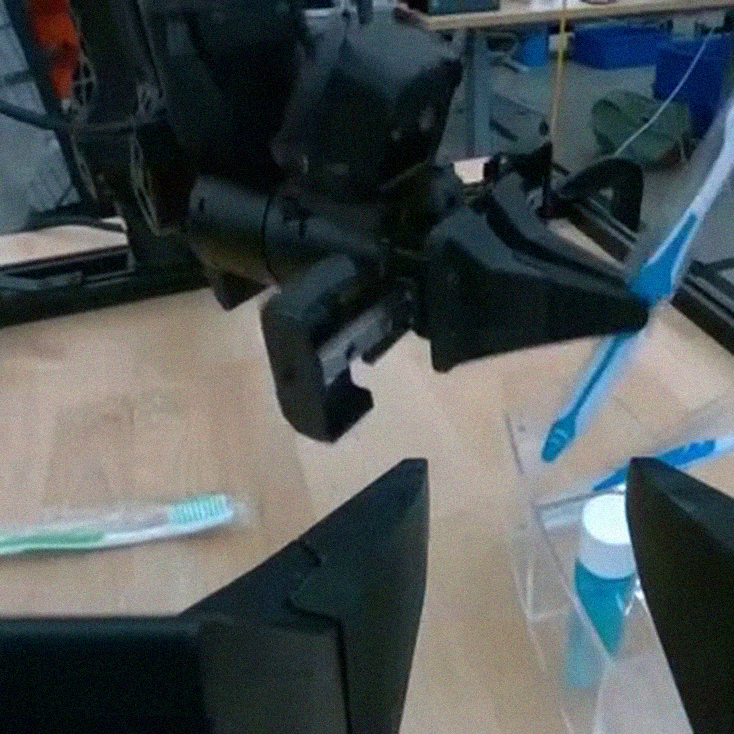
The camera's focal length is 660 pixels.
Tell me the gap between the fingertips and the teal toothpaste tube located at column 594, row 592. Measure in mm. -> About 143 mm.
